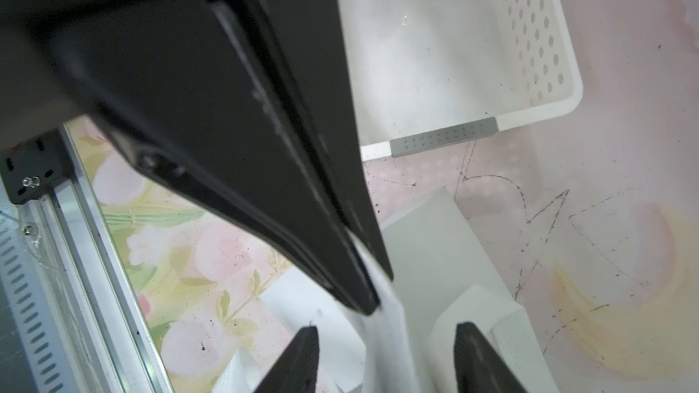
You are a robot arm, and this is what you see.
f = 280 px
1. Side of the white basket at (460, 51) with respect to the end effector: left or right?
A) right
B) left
A)
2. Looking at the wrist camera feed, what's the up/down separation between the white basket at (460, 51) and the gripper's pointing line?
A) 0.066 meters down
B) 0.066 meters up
B)
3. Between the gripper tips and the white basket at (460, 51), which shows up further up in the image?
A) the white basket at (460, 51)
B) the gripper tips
A)
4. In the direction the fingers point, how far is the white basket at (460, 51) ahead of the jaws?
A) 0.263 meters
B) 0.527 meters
A)
